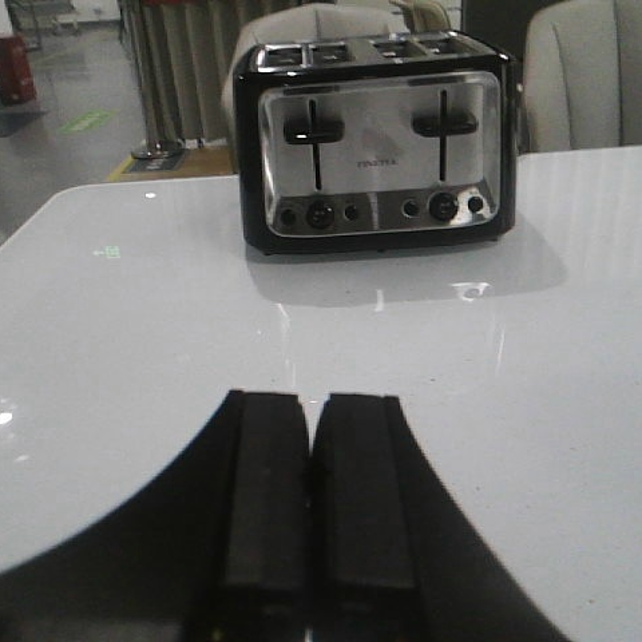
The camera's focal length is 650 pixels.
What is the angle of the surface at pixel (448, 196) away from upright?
About 26°

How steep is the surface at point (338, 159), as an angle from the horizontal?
About 89°

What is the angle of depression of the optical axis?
About 29°

